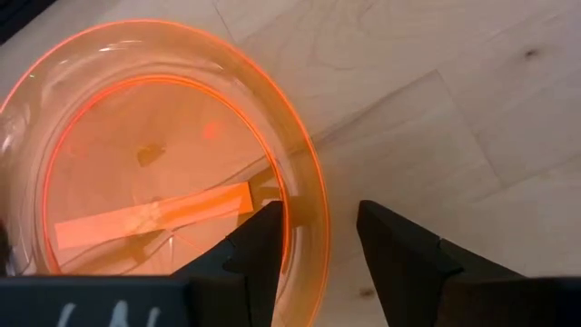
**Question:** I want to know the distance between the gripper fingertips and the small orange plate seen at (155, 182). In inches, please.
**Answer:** 2.9

